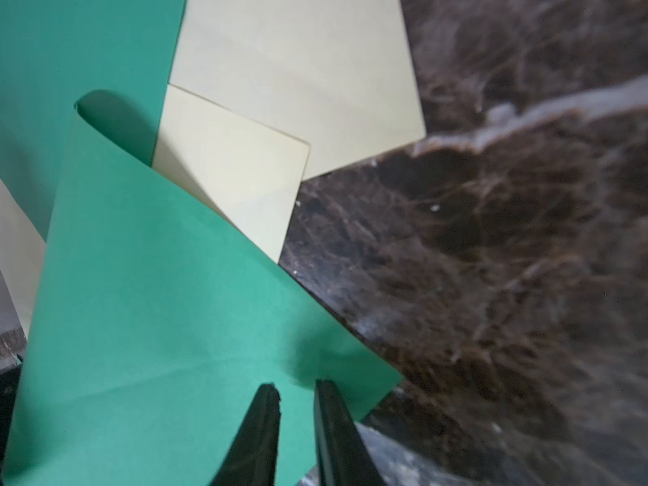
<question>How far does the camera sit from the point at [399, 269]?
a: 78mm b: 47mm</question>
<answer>a: 78mm</answer>
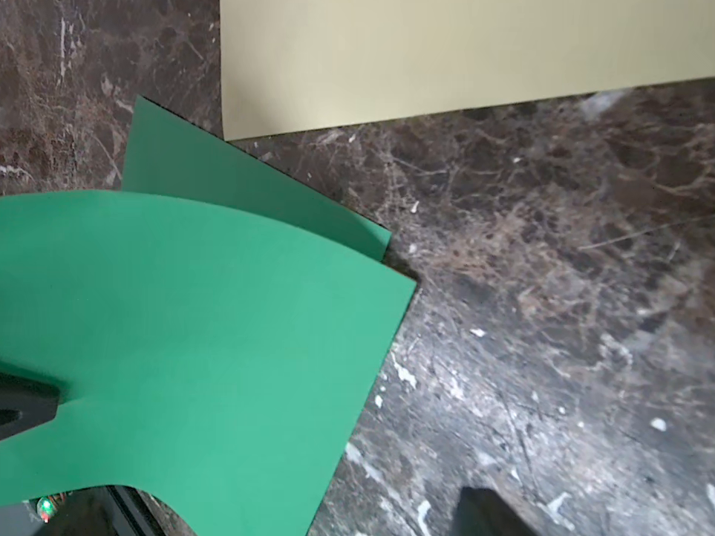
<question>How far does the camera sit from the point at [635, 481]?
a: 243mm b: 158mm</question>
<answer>b: 158mm</answer>
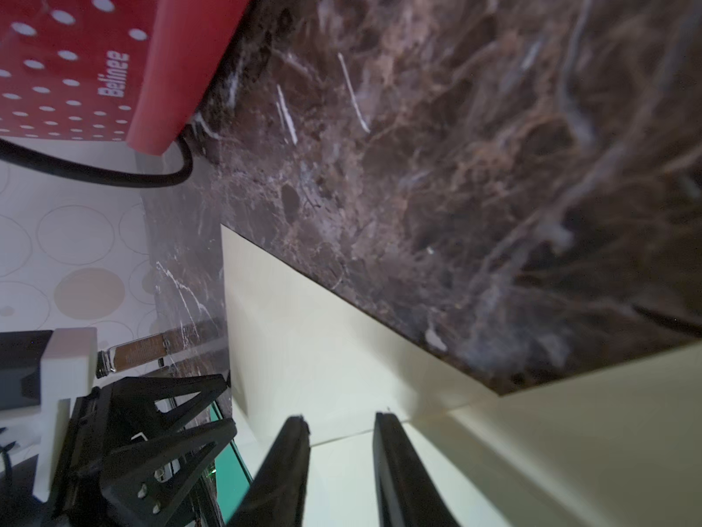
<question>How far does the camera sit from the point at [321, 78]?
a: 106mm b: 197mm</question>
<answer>a: 106mm</answer>
